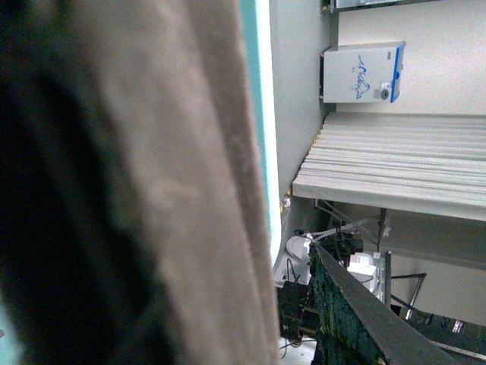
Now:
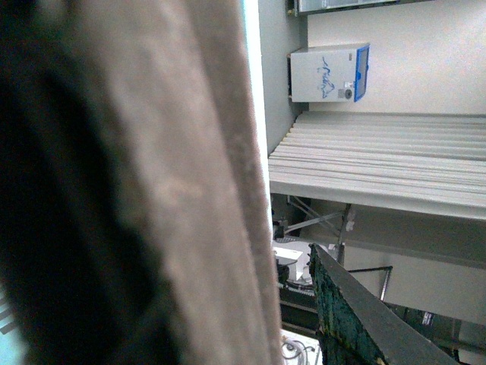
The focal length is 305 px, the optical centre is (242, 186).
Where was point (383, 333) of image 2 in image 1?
on the gripper
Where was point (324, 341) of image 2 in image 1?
on the gripper
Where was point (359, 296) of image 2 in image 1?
on the gripper
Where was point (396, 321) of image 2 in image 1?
on the gripper
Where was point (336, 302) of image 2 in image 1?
on the gripper
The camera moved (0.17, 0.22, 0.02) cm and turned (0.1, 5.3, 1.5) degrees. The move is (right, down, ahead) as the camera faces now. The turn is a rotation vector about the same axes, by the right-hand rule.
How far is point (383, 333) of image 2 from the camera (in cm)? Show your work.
In image 1: it moves with the camera, so can't triangulate
Depth ≈ 6.3 cm
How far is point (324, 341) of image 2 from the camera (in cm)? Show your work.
In image 1: it moves with the camera, so can't triangulate
Depth ≈ 8.4 cm
